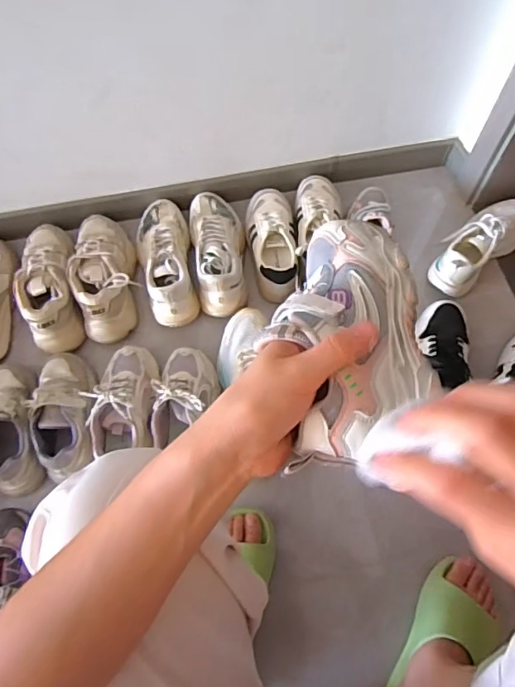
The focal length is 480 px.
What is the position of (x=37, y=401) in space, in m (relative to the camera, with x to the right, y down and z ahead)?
(-0.339, 0.087, 0.774)

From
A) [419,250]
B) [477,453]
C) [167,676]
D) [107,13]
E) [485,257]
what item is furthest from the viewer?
[419,250]

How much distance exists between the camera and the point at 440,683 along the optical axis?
581 mm

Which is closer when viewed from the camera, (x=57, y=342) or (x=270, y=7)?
(x=270, y=7)

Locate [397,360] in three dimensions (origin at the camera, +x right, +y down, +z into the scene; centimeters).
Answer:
(9.4, 1.1, 31.5)

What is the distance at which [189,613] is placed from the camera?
0.355 metres

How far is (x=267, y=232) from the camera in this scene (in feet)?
2.916

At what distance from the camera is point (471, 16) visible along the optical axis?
0.740 metres

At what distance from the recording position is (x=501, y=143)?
86.2cm

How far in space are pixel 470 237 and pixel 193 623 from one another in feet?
2.659

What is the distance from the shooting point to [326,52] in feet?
2.567

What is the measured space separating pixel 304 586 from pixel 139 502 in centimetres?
55.4

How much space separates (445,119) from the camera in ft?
3.039

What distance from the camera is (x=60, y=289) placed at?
0.847 metres

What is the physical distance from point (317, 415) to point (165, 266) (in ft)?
2.026

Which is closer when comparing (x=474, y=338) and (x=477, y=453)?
(x=477, y=453)

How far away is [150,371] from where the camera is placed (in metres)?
0.852

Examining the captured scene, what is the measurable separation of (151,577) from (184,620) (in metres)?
0.085

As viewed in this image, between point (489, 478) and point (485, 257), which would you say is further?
point (485, 257)

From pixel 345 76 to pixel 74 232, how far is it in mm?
604

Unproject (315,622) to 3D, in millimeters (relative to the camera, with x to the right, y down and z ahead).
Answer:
(88, 410, 726)

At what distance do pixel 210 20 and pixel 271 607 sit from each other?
0.892 m

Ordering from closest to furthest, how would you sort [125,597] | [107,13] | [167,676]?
[125,597]
[167,676]
[107,13]
